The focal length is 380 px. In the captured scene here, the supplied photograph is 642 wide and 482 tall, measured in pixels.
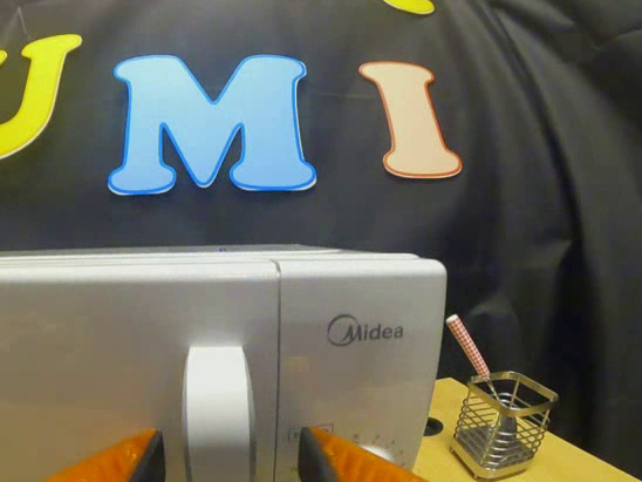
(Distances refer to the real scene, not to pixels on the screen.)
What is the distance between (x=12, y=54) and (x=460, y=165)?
913 mm

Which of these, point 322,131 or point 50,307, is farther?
point 322,131

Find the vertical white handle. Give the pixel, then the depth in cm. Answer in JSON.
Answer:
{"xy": [218, 456], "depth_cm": 9.5}

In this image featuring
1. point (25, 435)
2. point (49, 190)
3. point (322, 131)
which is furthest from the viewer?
point (322, 131)

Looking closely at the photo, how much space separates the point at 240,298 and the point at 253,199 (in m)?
0.478

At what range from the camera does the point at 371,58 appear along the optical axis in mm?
696

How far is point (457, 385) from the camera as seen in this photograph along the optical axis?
0.585 metres

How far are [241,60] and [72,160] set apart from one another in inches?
14.05

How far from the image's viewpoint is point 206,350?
12.4 cm

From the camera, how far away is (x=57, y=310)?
111 millimetres

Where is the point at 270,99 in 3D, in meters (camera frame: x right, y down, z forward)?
(-0.075, -0.282, 0.619)

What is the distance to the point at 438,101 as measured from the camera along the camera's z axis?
0.722 meters

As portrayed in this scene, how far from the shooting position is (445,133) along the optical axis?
2.342 feet

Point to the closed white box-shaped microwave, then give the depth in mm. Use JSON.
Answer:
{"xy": [38, 374], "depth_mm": 107}

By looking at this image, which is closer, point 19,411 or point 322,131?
point 19,411

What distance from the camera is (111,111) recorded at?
0.537m

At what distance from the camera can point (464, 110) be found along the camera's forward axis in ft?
2.400

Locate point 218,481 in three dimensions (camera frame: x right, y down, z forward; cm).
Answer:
(-2.8, 8.7, 9.5)

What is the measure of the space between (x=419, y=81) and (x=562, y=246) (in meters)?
0.463
